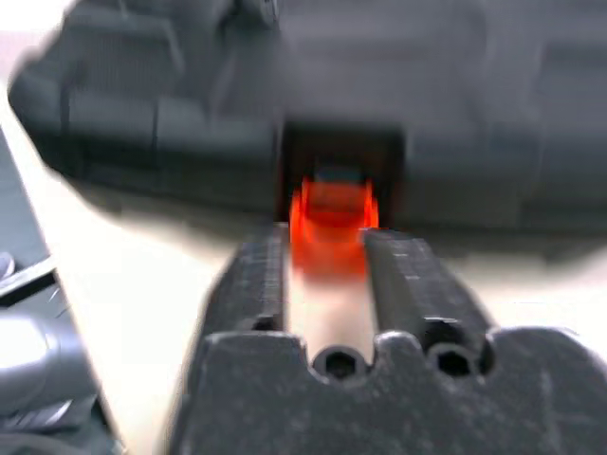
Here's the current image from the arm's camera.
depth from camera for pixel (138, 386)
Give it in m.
0.130 m
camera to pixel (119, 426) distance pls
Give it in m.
0.124 m
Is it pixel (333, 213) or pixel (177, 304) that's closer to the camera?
Pixel (333, 213)
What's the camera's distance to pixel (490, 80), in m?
0.129 m
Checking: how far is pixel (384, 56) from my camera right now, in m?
0.137 m
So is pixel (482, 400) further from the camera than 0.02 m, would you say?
Yes
